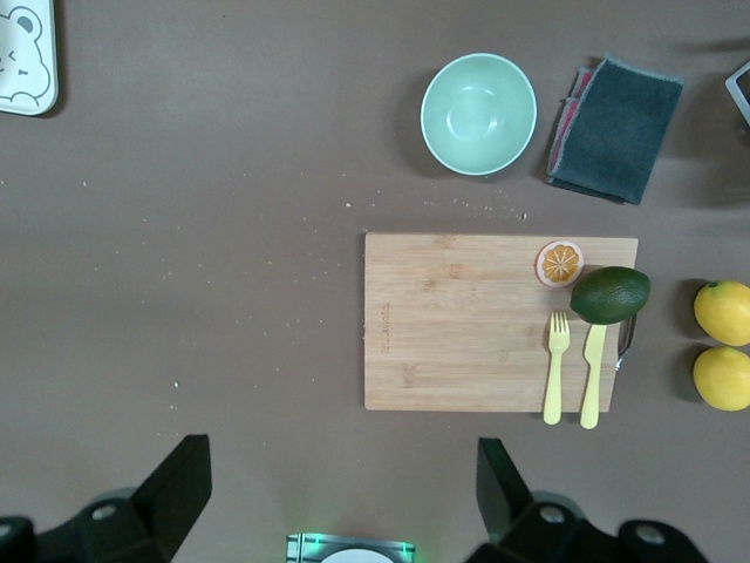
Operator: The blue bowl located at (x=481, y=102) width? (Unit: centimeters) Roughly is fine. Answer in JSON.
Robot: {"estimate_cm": 12}
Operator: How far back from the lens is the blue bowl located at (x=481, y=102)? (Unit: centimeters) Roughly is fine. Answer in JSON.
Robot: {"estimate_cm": 50}
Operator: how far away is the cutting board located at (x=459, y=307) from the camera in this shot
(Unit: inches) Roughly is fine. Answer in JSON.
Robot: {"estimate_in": 22}
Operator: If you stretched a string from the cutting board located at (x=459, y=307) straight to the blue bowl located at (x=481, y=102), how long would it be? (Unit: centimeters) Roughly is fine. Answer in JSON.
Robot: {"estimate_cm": 24}
